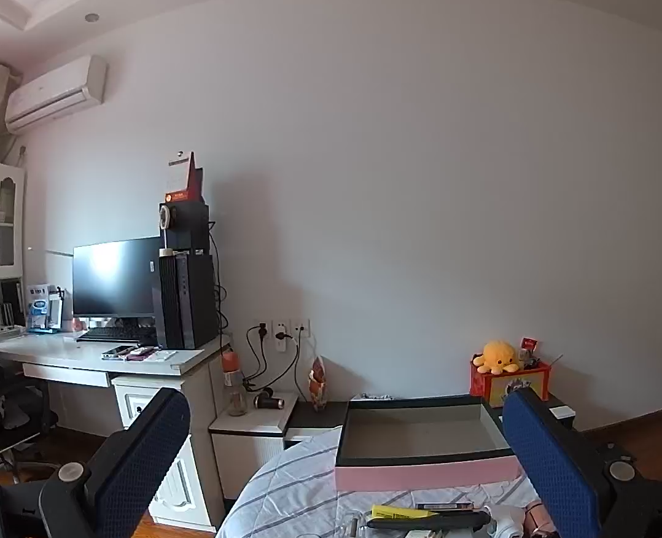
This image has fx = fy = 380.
**Find the depth of pixel (350, 385). Round it.**
167 centimetres

**Find the depth of pixel (241, 34). Round it.**
170 centimetres

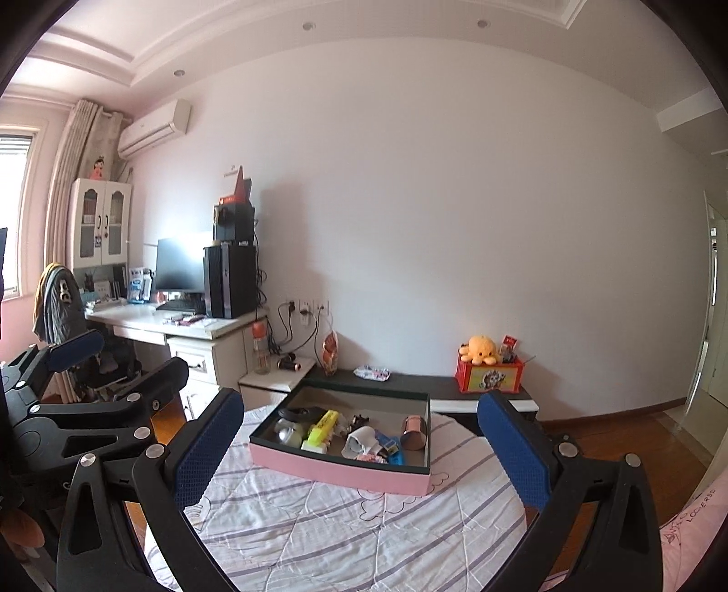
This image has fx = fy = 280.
**Find the depth of pixel (408, 295). Round it.**
147 centimetres

**Find the depth of pixel (516, 436). Round it.**
8 centimetres

